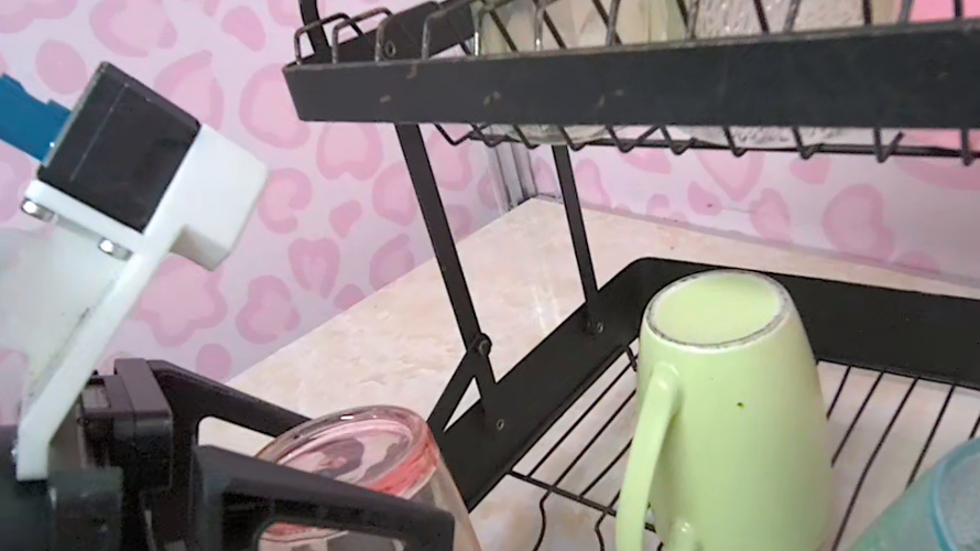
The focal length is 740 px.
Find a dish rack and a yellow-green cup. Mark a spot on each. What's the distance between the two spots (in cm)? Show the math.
Dish rack: pixel (939, 371), depth ≈ 38.7 cm
Yellow-green cup: pixel (727, 454), depth ≈ 28.6 cm
Offset across the image ≈ 13.9 cm
Depth offset = 38.7 − 28.6 = 10.1 cm
Total distance = √(offset across the image² + depth offset²) = √(13.9² + 10.1²) = 17.2 cm
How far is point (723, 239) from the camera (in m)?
0.631
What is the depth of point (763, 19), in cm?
21.3
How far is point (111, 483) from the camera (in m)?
0.159
